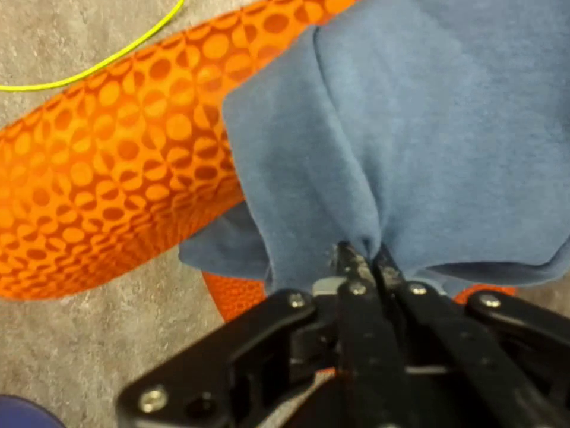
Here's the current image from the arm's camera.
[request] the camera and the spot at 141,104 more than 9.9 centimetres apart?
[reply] yes
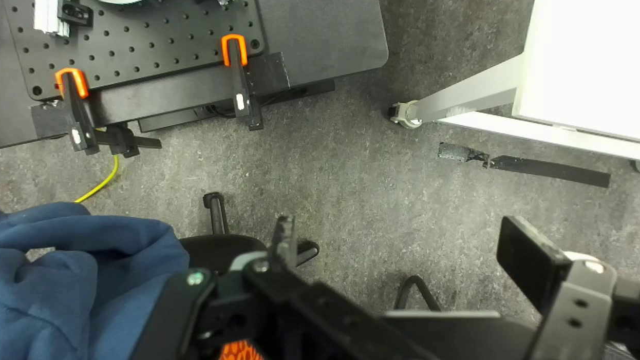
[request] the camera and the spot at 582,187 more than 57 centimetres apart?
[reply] yes
